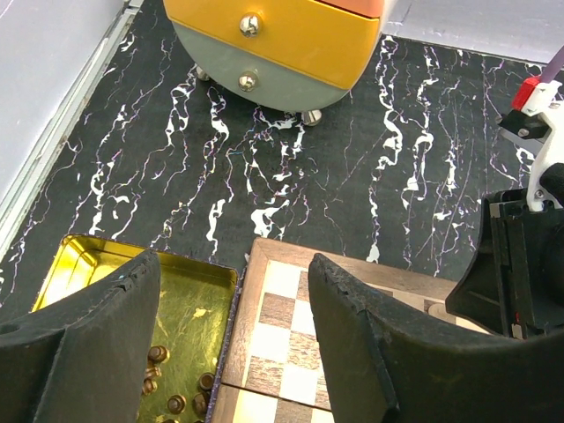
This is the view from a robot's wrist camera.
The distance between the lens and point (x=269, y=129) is 0.485 m.
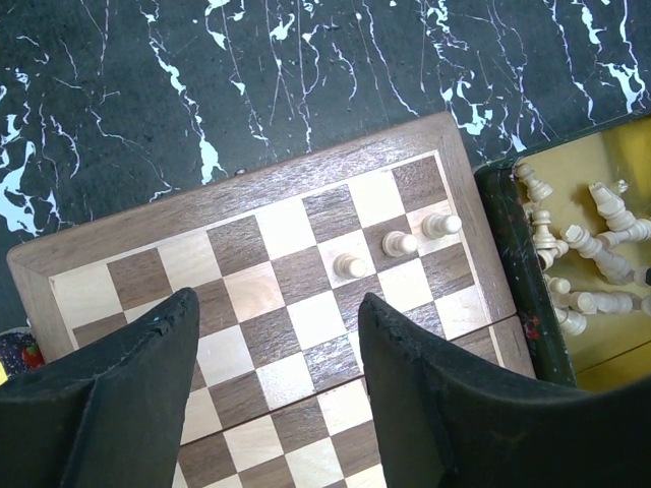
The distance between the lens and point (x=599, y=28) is 0.349 m.
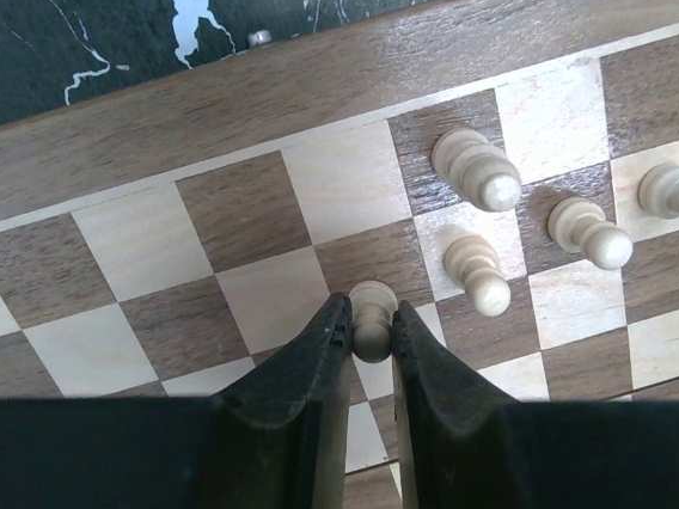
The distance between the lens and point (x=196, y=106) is 0.139 m.
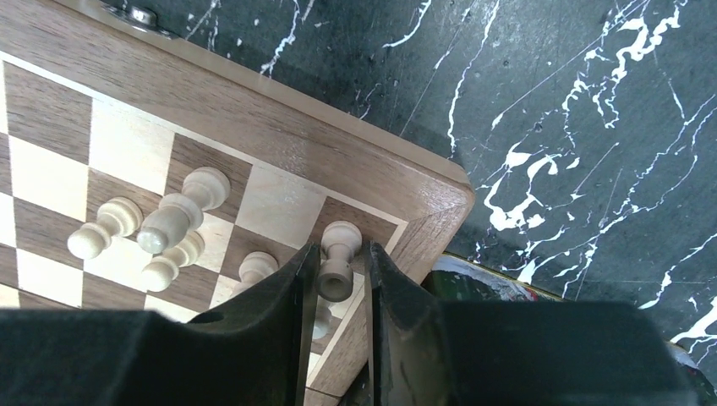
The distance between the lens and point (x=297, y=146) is 0.134 m.
